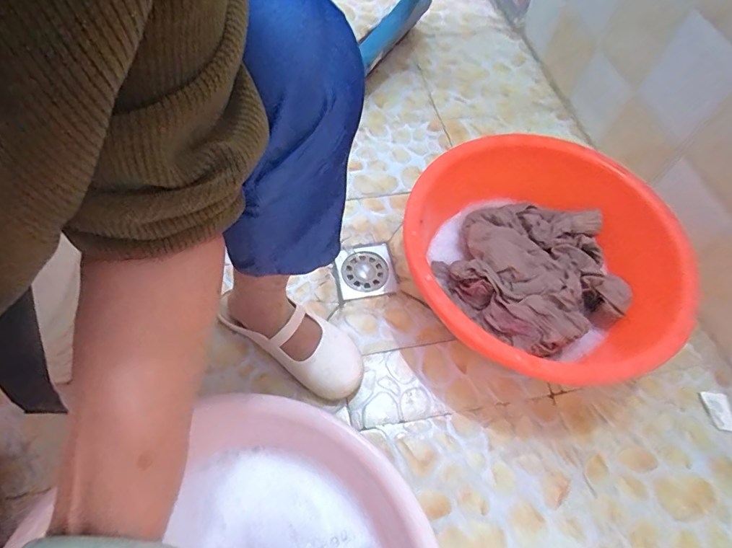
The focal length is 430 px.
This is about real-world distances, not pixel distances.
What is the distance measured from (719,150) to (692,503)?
1.662ft

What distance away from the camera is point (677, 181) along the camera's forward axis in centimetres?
76.4

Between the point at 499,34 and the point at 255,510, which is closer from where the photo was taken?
the point at 255,510

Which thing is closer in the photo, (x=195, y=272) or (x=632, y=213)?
(x=195, y=272)

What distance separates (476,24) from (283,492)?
44.77 inches

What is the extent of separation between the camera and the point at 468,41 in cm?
106.6

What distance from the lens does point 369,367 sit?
641 millimetres

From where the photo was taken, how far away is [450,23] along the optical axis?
1.120 meters

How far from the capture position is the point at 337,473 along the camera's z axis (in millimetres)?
495

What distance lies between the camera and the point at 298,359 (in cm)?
59.5

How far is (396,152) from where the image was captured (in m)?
0.874

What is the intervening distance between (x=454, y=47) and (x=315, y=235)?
855 millimetres

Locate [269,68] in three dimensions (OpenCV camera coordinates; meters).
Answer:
(-0.060, -0.128, 0.264)

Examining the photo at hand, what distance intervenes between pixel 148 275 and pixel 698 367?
77.9cm

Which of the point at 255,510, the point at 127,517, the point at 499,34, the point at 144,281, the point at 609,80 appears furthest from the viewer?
the point at 499,34

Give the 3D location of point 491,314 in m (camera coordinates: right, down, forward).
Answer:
(0.191, 0.061, 0.647)

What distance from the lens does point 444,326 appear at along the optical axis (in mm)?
675

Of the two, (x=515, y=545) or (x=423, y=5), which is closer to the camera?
(x=515, y=545)

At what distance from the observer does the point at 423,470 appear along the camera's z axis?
572mm

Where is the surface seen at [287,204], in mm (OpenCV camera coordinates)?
(-64, -57, 349)

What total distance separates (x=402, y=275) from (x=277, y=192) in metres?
0.432

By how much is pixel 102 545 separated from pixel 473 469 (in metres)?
0.489

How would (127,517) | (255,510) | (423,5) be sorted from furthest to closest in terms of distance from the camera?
(423,5) > (255,510) > (127,517)
